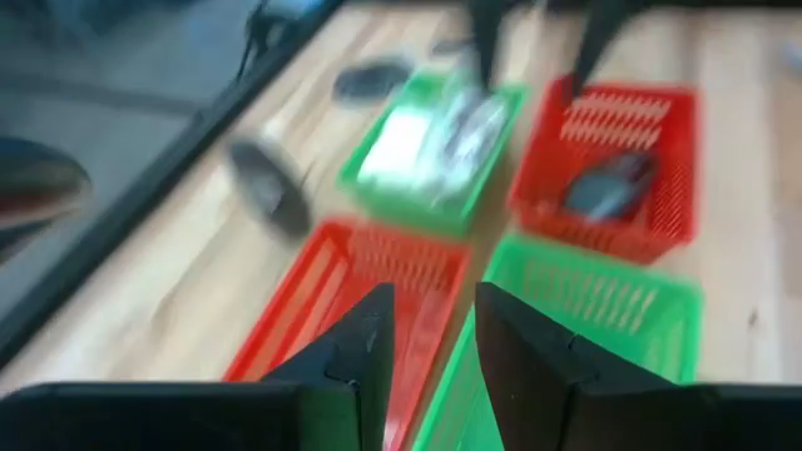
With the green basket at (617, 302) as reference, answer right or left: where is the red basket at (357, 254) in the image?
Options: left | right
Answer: left
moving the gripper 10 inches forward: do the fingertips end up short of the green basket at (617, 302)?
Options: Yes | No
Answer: No
